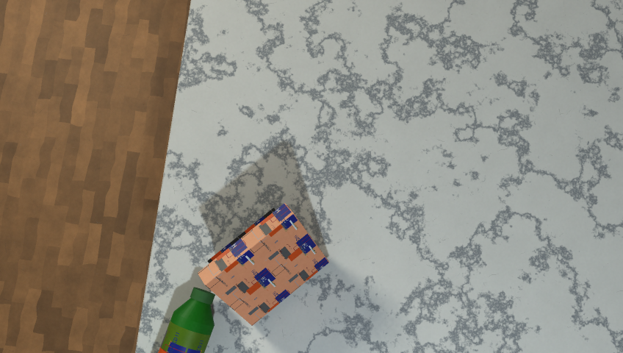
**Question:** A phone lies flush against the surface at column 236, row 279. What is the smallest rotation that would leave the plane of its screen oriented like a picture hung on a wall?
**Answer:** 33 deg

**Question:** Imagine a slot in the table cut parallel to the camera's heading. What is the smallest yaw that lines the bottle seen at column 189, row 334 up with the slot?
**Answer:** 19 deg

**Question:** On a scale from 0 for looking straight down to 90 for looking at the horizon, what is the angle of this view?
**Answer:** 8 deg

